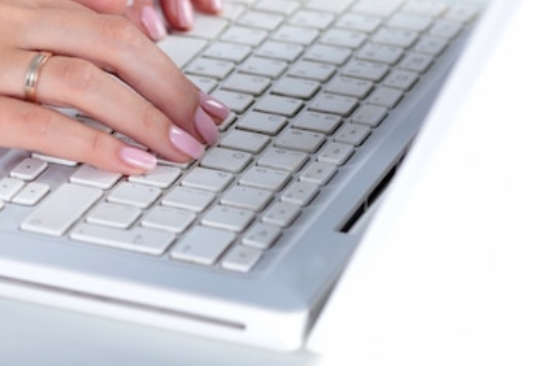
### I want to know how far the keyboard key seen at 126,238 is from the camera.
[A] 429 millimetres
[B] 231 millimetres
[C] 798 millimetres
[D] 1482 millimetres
[C]

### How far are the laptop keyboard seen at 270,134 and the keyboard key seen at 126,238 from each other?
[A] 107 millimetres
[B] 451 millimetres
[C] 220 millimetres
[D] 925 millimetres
[A]

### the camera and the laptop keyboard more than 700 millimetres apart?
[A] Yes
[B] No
[A]

